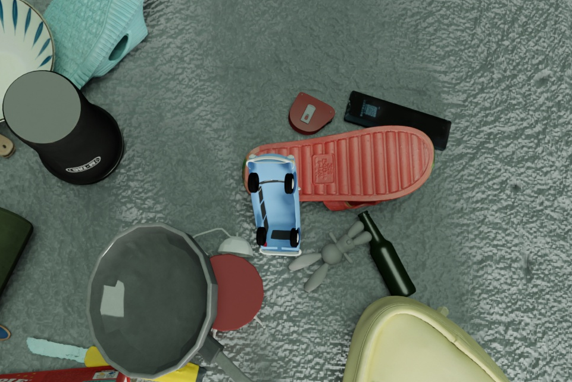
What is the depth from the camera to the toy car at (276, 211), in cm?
66.9
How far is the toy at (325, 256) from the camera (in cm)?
70.5
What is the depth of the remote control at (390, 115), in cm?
76.4
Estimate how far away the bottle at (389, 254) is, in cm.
71.9
